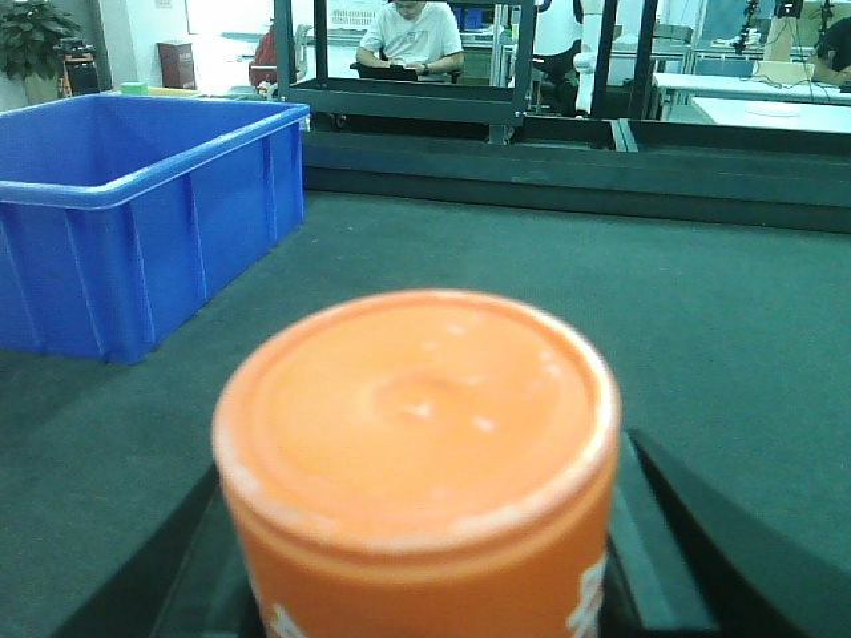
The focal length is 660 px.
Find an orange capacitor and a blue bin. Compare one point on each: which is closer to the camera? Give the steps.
Orange capacitor: at (419, 414), depth ≈ 8.1 cm
Blue bin: at (134, 200), depth ≈ 57.6 cm
Depths: 8.1 < 57.6
Closer to the camera: orange capacitor
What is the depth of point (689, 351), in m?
0.662
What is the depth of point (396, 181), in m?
1.109
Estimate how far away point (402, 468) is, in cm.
7.4
